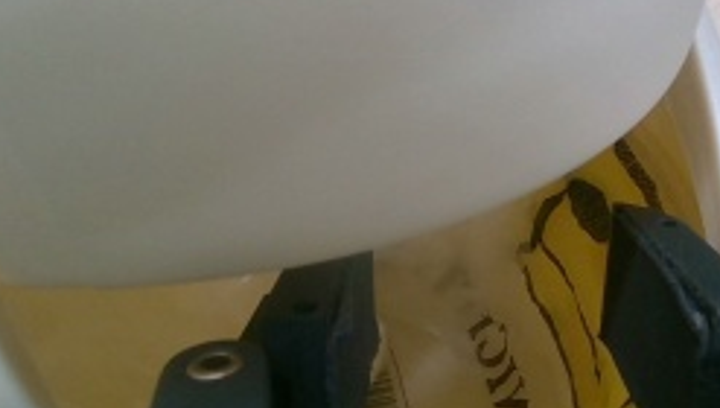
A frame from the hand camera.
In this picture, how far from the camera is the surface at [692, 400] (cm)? Looks like 7 cm.
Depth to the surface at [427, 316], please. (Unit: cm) It's about 23 cm away.
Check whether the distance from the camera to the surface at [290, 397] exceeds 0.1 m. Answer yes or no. no
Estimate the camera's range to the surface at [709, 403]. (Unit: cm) About 7 cm.
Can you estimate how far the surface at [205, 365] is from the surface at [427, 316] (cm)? The distance is about 17 cm.
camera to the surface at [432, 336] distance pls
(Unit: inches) It's about 9 in away.
